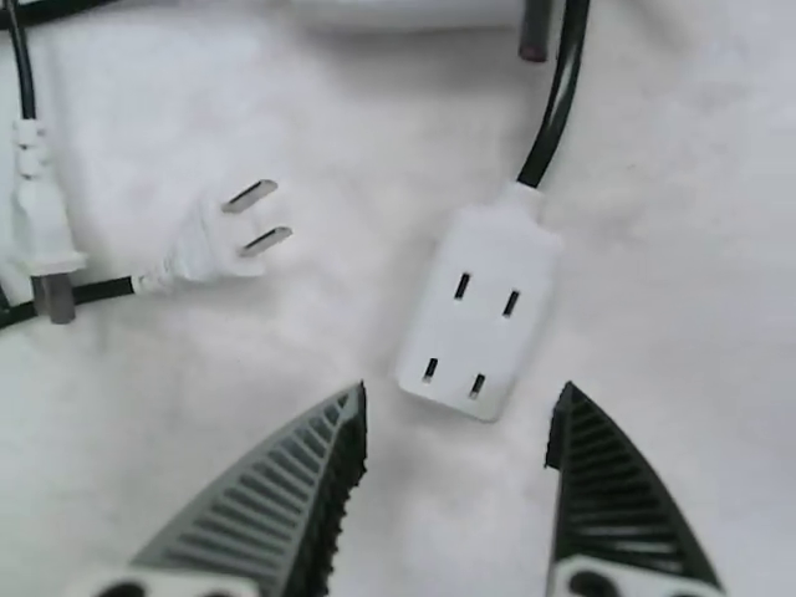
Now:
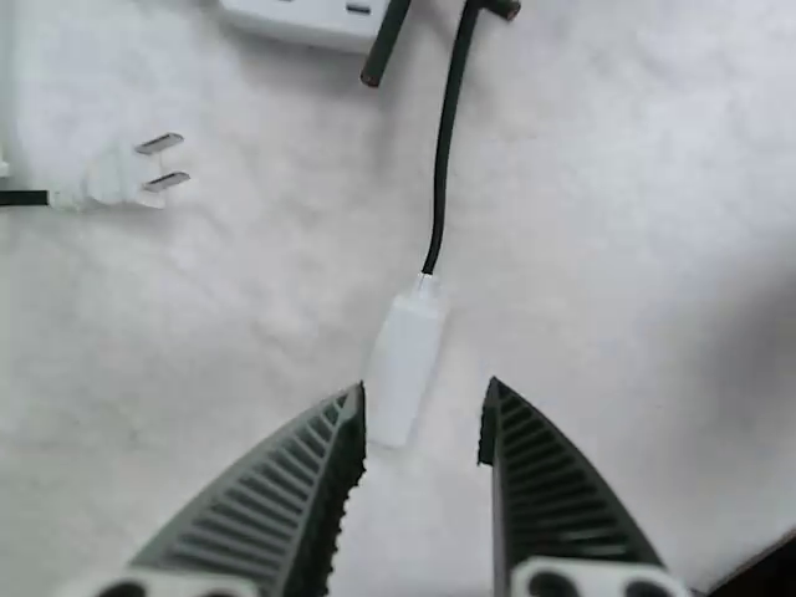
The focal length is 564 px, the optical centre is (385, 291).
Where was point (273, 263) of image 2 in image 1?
[402, 319]
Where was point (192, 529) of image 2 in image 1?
on the gripper
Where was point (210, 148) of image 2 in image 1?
[309, 191]
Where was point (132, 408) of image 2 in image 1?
hidden
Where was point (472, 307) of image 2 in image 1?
[679, 338]
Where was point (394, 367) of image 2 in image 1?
hidden
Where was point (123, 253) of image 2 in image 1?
[224, 335]
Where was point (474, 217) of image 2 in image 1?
[669, 215]
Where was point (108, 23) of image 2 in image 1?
[170, 63]
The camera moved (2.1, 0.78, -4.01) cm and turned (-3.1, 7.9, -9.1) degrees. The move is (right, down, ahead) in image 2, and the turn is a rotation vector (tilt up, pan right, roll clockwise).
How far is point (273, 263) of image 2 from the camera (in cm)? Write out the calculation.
In image 1: (402, 319)
Lens distortion: small
Without the rotation = (402, 319) rotated by (3.1, -7.9, 9.1) degrees = (322, 285)
Shift in x = 322 − 273 = 49 px
Pixels from centre = 322 − 385 = -63 px
Depth = (focal length × move right − pixels from centre × move ahead) ÷ shift = (564 × 2.1 − (-63) × (-4.01)) ÷ 49 = (1184.4 − 252.63) ÷ 49 = 931.77 ÷ 49 = 19.0 cm
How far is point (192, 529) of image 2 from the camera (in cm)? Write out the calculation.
In image 1: it moves with the camera, so can't triangulate
Depth by eye ≈ 8.9 cm
